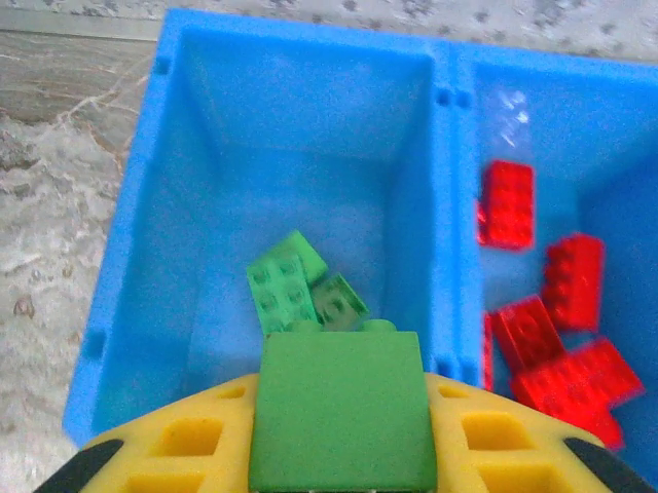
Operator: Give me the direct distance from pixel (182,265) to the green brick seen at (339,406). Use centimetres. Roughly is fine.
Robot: About 19 centimetres
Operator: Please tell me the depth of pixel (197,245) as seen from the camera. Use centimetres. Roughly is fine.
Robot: About 26 centimetres
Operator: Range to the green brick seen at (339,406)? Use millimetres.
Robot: About 71 millimetres
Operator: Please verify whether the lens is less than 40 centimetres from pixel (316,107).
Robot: Yes
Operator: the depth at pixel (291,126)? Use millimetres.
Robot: About 269 millimetres
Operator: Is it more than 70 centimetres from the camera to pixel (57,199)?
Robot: No
